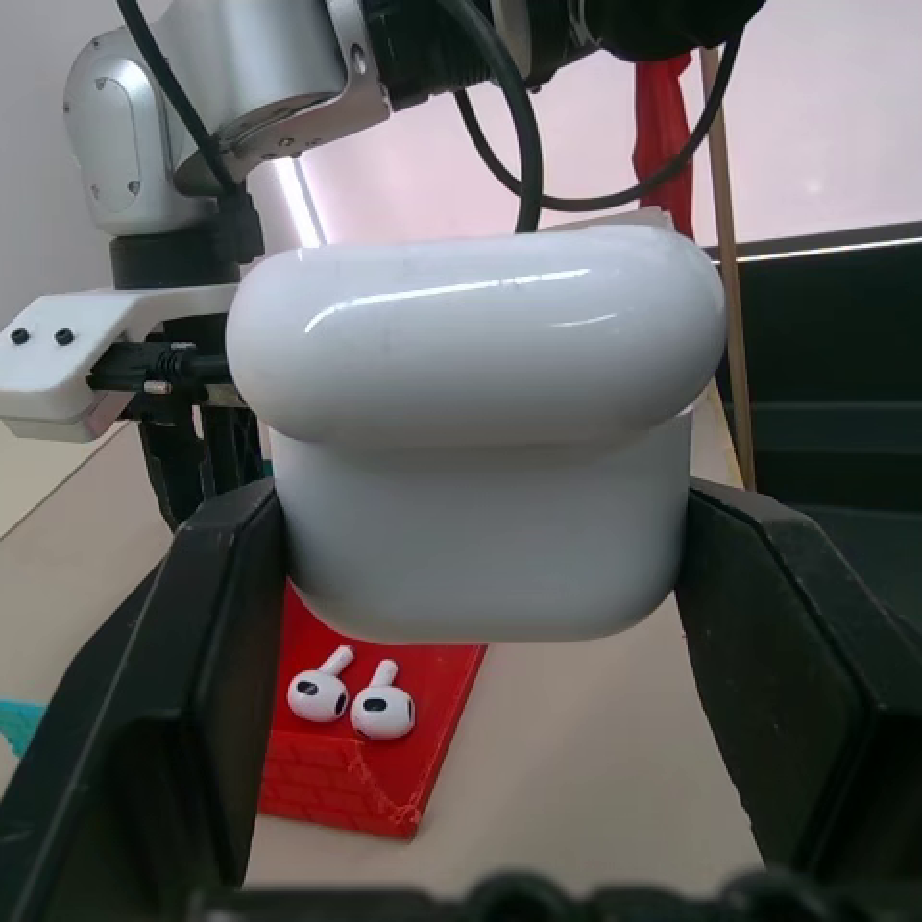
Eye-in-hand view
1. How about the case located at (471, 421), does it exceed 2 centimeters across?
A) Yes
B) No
A
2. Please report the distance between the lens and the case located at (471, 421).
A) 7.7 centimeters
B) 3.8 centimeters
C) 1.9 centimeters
A
